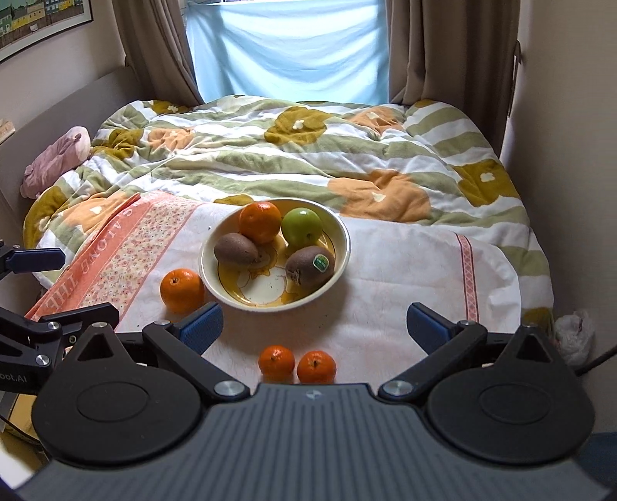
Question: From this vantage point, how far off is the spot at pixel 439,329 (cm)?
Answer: 9.9cm

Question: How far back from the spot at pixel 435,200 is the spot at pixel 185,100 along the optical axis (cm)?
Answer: 77.4cm

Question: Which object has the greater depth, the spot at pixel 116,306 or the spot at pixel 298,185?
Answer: the spot at pixel 298,185

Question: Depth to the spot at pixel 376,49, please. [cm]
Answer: 124.1cm

